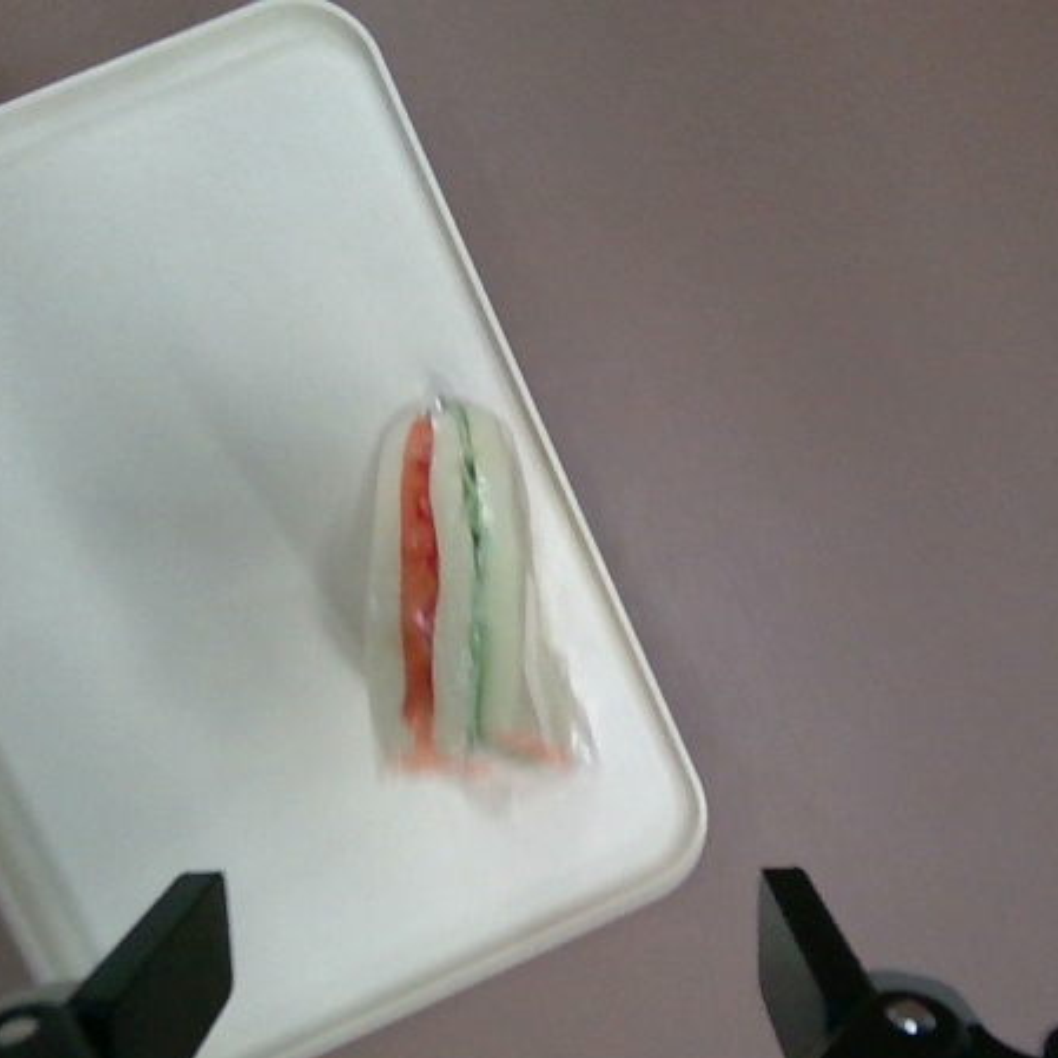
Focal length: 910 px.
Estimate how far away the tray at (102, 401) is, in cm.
36.2
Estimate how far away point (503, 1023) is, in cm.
37.9
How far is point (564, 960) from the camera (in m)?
0.380
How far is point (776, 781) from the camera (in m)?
0.384
